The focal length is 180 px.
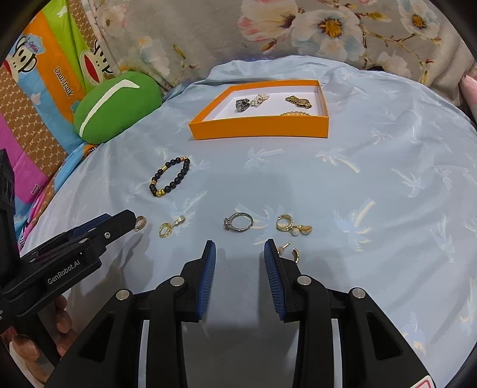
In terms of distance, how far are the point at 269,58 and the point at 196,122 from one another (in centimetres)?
38.8

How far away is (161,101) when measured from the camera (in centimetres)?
56.8

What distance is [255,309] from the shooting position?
0.351 ft

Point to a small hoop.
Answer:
(297,255)

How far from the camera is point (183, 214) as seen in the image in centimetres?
18.0

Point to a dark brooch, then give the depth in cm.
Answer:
[242, 105], 32.9 cm

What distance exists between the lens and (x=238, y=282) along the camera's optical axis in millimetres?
123

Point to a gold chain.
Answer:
(295, 113)

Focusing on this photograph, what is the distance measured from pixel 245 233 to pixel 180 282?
0.08 metres

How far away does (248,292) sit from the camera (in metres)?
0.12

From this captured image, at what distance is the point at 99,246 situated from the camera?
10.7cm

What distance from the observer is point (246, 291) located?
4.62 inches

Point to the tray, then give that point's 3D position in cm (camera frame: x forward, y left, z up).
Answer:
(259, 130), at (23.9, -2.7, 9.6)

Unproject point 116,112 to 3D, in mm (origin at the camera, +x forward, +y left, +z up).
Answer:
(463, 410, 293)

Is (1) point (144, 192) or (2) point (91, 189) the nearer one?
(1) point (144, 192)

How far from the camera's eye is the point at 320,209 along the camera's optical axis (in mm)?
147

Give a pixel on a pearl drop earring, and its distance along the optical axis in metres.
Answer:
[293, 227], 0.142 metres

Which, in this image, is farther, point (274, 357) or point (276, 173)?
point (276, 173)

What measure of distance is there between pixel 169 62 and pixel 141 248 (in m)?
0.64

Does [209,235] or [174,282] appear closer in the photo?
[174,282]

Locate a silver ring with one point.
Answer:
(238,222)

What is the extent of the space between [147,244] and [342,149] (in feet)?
0.80

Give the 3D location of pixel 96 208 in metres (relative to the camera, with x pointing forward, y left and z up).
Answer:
(0.230, 0.230, -0.013)
